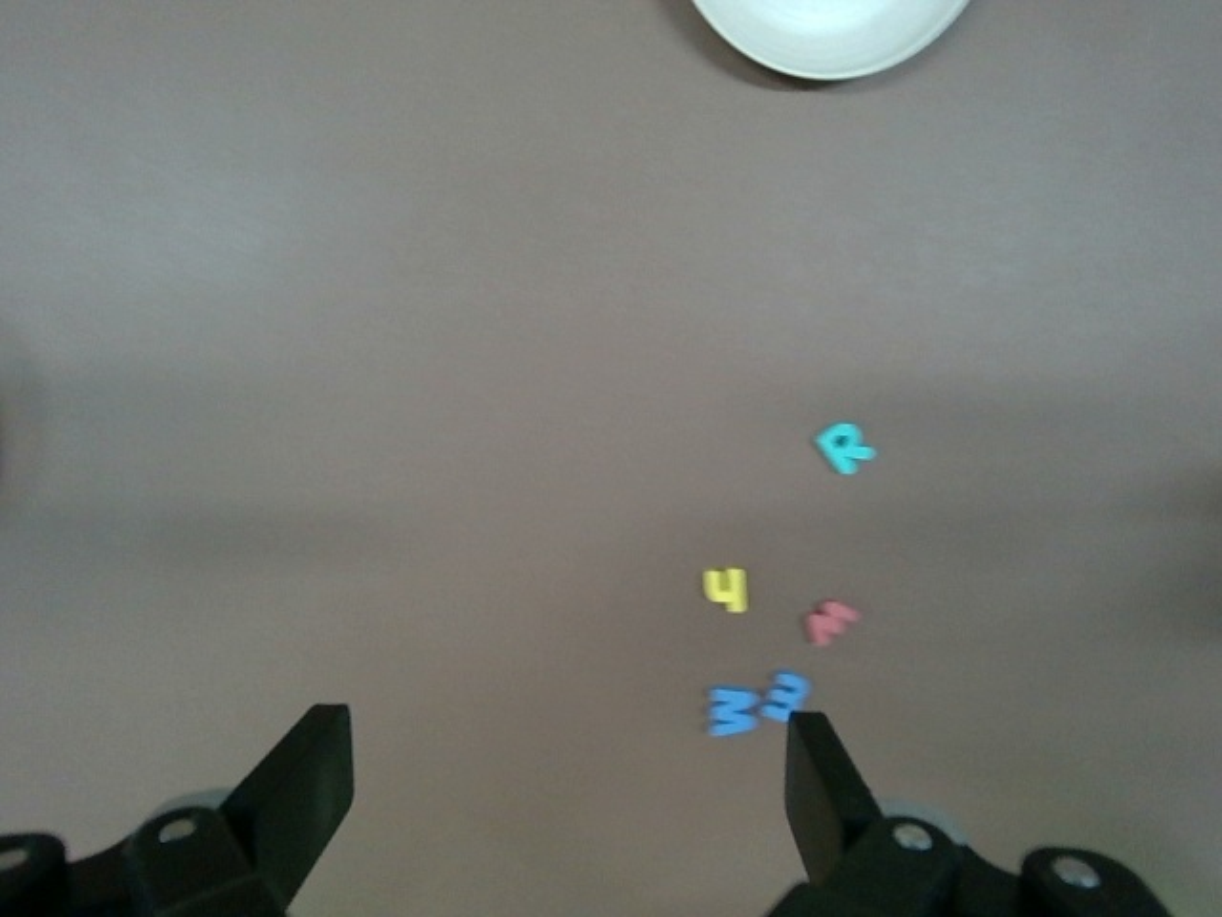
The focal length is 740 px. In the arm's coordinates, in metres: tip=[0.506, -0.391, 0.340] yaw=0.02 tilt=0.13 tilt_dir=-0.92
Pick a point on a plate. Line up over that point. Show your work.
Plate: at (812, 39)
Spot straight below the gripper: (562, 461)
Offset right in the image ≈ 0.161 m
Offset up in the image ≈ 0.260 m
Image right, in the arm's axes = (cos(yaw), sin(yaw)) = (cos(0.02), sin(0.02)) = (1.000, 0.020)
Image up, in the arm's axes = (-sin(yaw), cos(yaw)) = (-0.020, 1.000)
Move = offset right * image right + offset up * image up = 0.161 * (1.000, 0.020) + 0.260 * (-0.020, 1.000) = (0.156, 0.263) m
New position = tip + move = (0.506, -0.391) + (0.156, 0.263) = (0.662, -0.128) m
Length of the move = sqrt(0.156^2 + 0.263^2) = 0.306 m
Lined up before the move (within 0.02 m)? 0.306 >= 0.02, so no
